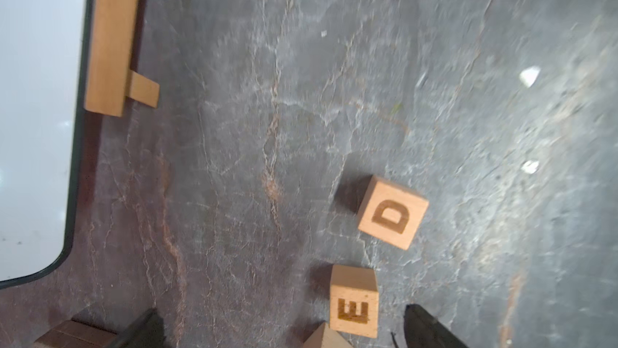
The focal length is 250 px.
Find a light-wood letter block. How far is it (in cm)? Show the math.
Pixel: (391, 210)
Opposite edges: (379, 238), (402, 186)
Apparent size = √((402 − 379)² + (238 − 186)²) = 57 px
Real size ≈ 3.1 cm
Depth = focal length × real size / apparent size = 250 × 3.1 / 57 = 13.6 cm
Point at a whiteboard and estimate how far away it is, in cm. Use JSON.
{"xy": [10, 8], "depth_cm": 13.0}
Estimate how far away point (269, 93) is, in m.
0.181
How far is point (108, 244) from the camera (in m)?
0.246
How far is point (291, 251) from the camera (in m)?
0.193
